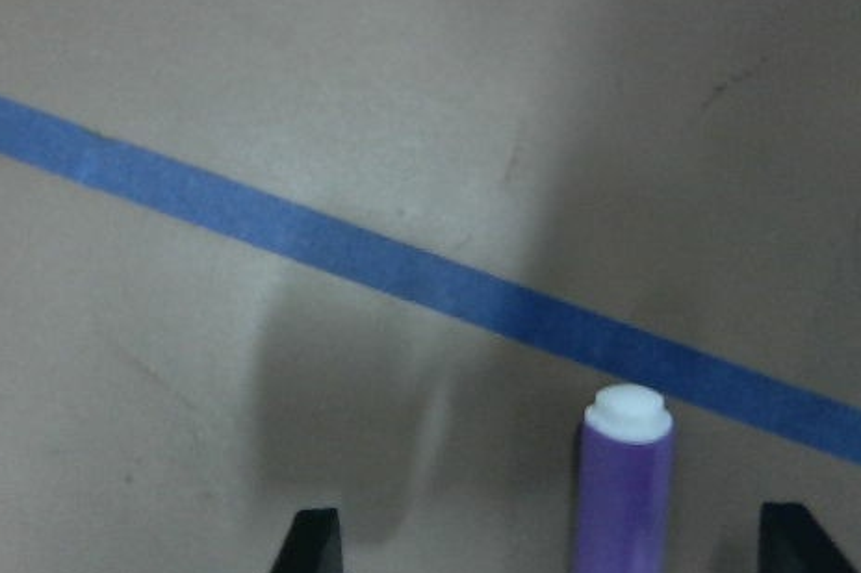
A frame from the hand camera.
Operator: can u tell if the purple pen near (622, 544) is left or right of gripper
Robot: right
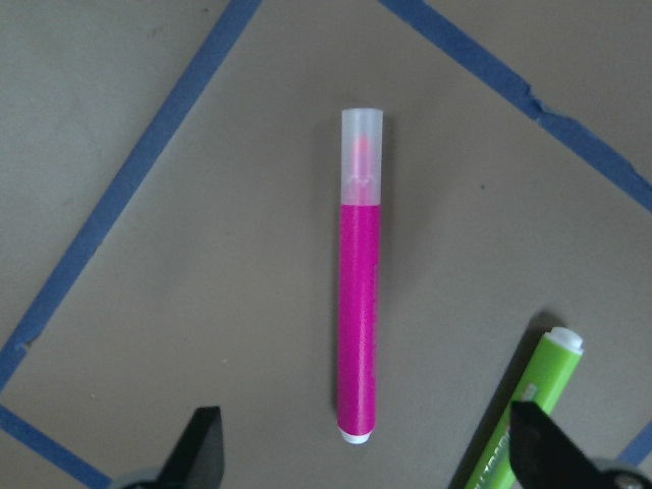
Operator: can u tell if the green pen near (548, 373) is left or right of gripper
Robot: right
